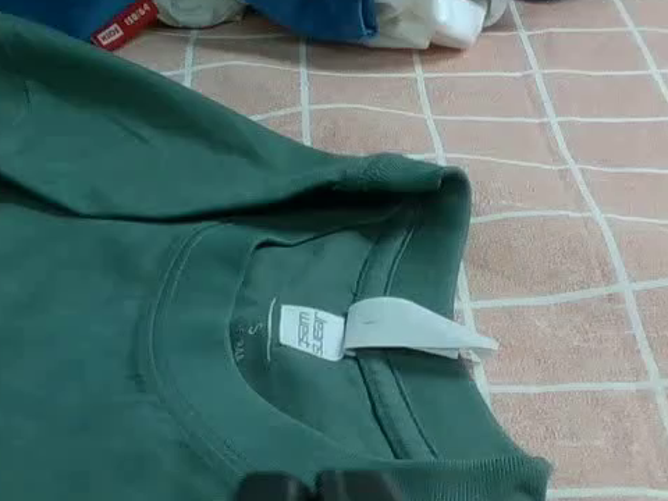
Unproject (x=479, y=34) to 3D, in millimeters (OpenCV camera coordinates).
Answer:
(62, -93, 544)

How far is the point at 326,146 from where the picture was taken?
1.552 ft

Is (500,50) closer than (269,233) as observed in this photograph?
No

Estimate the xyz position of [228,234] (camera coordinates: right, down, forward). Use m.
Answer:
(-0.033, -0.005, 0.393)

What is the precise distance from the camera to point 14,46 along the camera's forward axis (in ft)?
1.44

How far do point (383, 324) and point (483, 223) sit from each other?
0.09m

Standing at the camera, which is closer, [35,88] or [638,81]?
[35,88]

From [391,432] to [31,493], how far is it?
9.3 cm

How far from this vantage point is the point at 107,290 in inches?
14.80

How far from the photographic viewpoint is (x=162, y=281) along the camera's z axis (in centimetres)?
37.8

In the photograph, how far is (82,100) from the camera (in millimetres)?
439

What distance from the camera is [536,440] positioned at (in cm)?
34.7

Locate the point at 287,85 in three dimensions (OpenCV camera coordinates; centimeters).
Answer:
(-1.9, -6.7, 51.3)

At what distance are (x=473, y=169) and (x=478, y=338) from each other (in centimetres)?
10.8

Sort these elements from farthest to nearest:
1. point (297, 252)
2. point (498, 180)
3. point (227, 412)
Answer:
point (498, 180), point (297, 252), point (227, 412)

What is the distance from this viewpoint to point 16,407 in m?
0.34

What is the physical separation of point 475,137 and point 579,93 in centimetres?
5.3

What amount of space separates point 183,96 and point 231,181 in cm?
3.9

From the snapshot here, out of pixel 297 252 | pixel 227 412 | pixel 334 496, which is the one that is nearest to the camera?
pixel 334 496

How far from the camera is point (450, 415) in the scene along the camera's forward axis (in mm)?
340

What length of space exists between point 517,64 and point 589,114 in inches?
1.83

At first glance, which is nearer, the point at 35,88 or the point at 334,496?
the point at 334,496

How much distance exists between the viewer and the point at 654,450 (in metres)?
0.34
